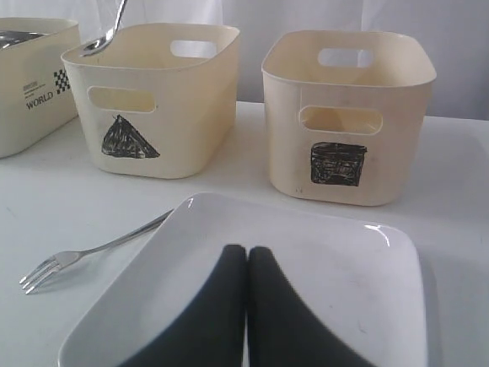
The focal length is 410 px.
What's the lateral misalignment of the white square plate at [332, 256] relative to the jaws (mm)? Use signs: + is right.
81
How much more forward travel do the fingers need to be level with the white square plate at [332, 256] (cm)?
22.4
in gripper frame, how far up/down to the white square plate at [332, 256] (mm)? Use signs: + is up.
-139
